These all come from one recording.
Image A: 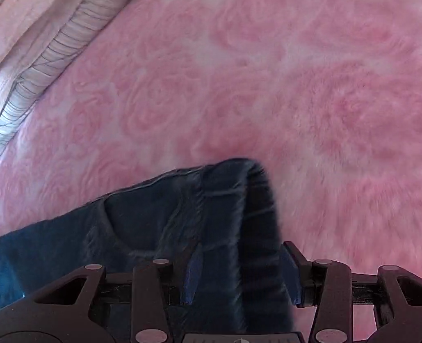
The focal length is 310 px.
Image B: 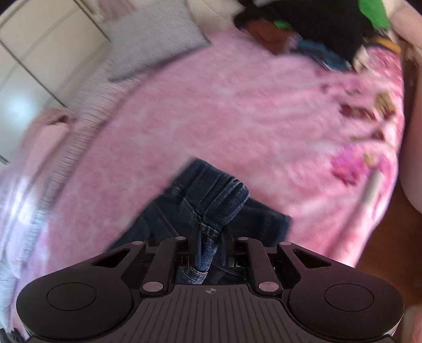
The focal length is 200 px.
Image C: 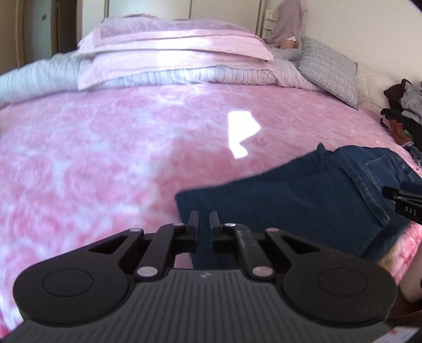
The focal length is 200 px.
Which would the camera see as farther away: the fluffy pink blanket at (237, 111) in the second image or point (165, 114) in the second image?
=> point (165, 114) in the second image
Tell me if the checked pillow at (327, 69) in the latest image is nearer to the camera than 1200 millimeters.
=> yes
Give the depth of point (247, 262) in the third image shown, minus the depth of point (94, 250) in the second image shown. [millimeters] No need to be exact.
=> -307
